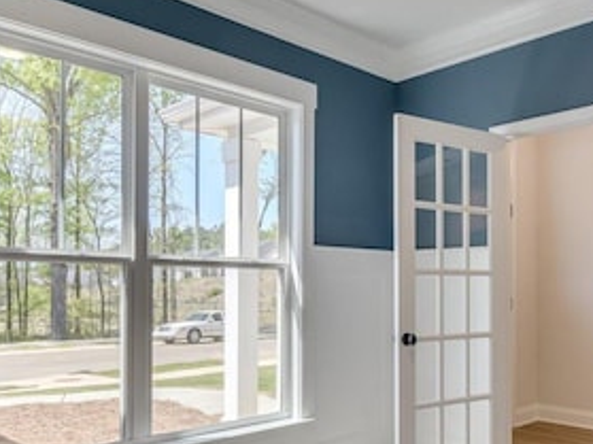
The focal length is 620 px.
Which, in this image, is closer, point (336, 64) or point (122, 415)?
point (122, 415)

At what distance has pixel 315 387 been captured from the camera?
356 cm

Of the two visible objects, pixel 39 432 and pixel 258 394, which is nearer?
pixel 39 432

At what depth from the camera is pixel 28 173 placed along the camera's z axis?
283 centimetres

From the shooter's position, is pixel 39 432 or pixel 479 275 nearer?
pixel 39 432

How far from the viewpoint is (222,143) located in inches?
136

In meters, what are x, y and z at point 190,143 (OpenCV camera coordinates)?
(-0.52, -0.39, 3.31)

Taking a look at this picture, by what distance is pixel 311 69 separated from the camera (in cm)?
378

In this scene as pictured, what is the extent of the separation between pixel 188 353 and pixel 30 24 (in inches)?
63.7

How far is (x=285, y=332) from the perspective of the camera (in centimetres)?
361

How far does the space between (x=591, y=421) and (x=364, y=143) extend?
2.98m

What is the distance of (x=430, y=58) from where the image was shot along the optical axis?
4024 mm

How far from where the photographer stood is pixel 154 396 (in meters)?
3.06

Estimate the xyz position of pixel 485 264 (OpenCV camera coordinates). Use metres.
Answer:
(1.09, 0.24, 3.38)

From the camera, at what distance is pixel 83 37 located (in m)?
2.92

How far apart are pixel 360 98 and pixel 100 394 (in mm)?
2336

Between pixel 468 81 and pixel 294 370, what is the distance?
2.08 metres

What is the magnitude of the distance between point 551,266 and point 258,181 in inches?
116

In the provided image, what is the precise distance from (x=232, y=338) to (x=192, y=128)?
114cm

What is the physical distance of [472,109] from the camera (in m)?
3.78

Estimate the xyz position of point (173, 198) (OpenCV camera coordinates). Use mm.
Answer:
(-593, -106, 3230)
